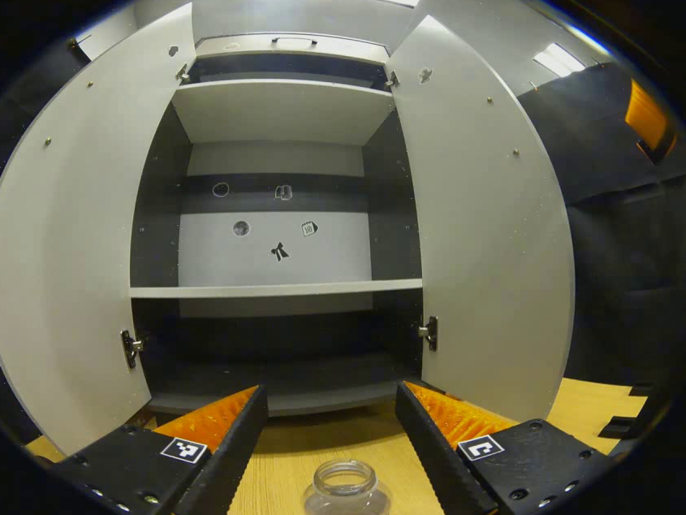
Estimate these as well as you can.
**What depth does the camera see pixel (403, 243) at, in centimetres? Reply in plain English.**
Relative to the camera, pixel (403, 243) sits at a depth of 49.2 centimetres.

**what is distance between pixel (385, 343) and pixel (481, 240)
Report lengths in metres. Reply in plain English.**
The distance separating pixel (385, 343) and pixel (481, 240) is roughly 0.360 metres.

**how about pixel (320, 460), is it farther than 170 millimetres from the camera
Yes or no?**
yes

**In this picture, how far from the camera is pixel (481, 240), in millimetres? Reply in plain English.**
Along the camera's viewing axis, pixel (481, 240) is 282 millimetres out.

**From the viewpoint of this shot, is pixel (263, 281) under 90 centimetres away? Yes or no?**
yes

